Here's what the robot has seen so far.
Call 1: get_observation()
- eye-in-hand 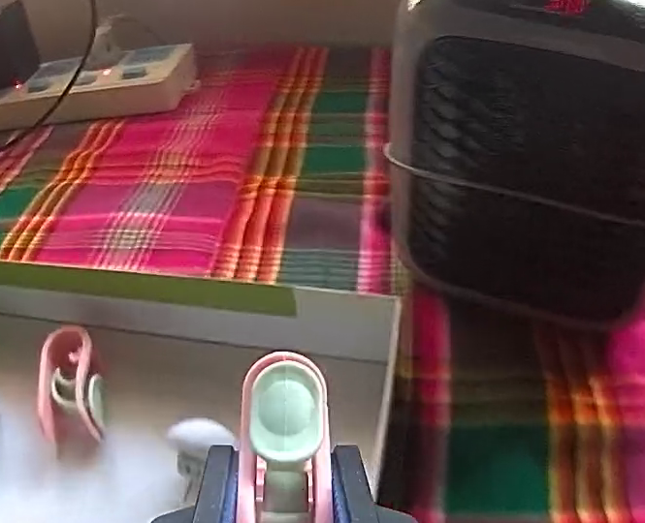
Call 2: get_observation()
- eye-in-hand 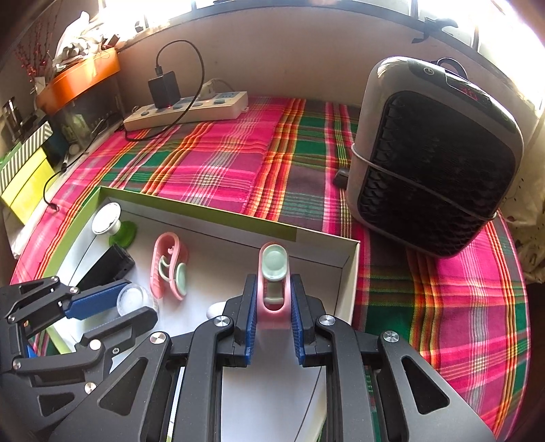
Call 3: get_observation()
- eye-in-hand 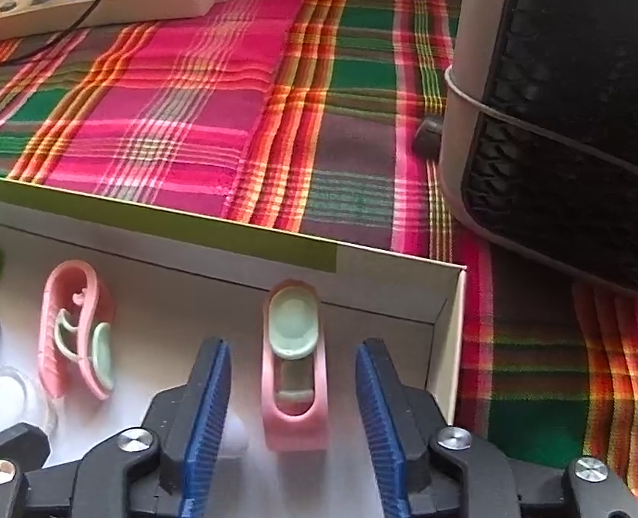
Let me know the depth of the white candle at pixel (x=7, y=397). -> Approximately 11.7 centimeters.
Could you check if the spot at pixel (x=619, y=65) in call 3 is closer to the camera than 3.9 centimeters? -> No.
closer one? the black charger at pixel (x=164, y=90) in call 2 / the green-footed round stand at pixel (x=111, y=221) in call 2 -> The green-footed round stand.
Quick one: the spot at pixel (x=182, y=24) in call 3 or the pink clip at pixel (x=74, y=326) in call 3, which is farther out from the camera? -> The spot at pixel (x=182, y=24) in call 3.
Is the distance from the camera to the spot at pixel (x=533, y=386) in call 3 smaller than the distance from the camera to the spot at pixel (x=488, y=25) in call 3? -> No.
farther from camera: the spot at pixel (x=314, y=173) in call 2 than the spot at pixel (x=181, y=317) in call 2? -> Yes.
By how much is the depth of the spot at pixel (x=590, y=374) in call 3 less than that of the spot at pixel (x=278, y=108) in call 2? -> 16.7 centimeters.
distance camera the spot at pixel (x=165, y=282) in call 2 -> Approximately 13.6 centimeters.
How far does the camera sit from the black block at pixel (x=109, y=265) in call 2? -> Approximately 12.3 centimeters.
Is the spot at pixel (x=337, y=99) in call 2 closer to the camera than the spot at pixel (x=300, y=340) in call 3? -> No.
